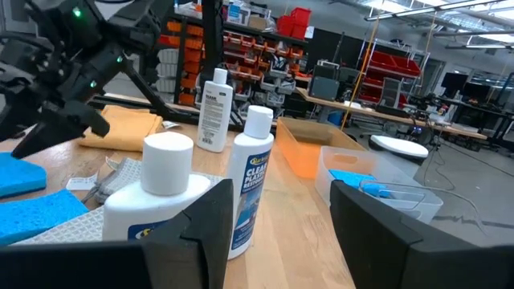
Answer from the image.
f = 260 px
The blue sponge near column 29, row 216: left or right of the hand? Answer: Left
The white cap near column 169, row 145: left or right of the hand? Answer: Left
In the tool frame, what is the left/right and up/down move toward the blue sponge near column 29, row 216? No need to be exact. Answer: Left by 26cm and down by 11cm
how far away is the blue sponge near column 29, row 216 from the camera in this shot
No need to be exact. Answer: 28cm
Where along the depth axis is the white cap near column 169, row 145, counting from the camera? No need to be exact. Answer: 14cm
